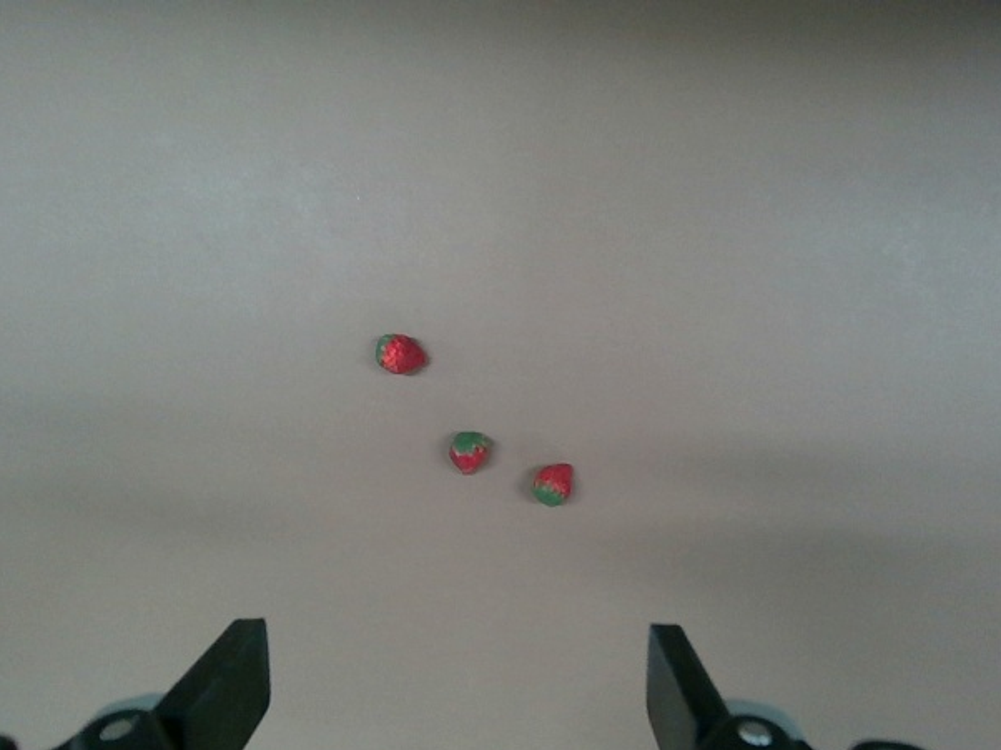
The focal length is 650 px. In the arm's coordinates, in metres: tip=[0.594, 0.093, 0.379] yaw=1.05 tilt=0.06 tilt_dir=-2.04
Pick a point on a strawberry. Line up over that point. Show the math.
Strawberry: pixel (471, 448)
Going straight down, the gripper lands at: (517, 418)
Gap right in the image ≈ -0.036 m
Gap up in the image ≈ -0.021 m
Image right, in the arm's axes = (cos(yaw), sin(yaw)) = (cos(1.05), sin(1.05)) = (0.498, 0.867)
Image up, in the arm's axes = (-sin(yaw), cos(yaw)) = (-0.867, 0.498)
Move = gap right × image right + gap up × image up = -0.036 × (0.498, 0.867) + (-0.021) × (-0.867, 0.498) = (0.000, -0.042) m
Goal = tip + move = (0.594, 0.093) + (0.000, -0.042) = (0.594, 0.051) m
Distance to move = √(0.000² + (-0.042)²) = 0.042 m
Lined up already (within 0.02 m)? 0.042 ≥ 0.02, so no
